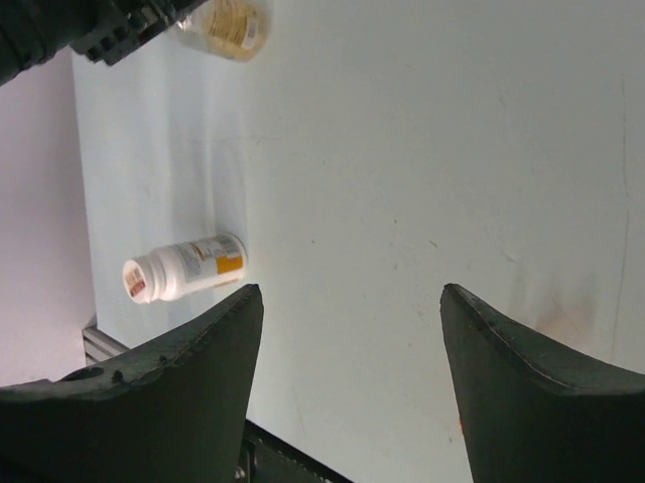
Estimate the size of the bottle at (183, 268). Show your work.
Real size ≈ 11.0 cm
Opposite edges: (125, 286), (244, 250)
Size in the image = √((244 − 125)² + (286 − 250)²) = 124 px
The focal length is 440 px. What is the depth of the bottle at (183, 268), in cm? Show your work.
Depth = focal length × real size ÷ size in the image = 440 × 11.0 ÷ 124 = 39.0 cm
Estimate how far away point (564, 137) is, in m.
0.254
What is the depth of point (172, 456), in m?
0.076
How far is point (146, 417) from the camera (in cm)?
6.6
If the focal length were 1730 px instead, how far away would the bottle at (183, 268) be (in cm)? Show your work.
Depth = focal length × real size ÷ size in the image = 1730 × 11.0 ÷ 124 = 153.5 cm
